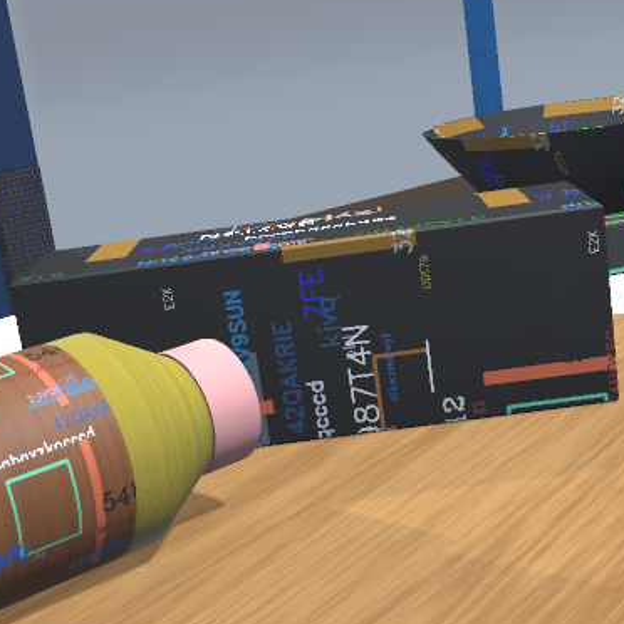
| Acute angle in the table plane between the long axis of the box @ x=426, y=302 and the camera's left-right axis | 1 degree |
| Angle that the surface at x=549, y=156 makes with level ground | 53 degrees |
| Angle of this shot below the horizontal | 13 degrees |
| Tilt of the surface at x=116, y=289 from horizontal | 90 degrees |
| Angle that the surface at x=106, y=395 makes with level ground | 50 degrees |
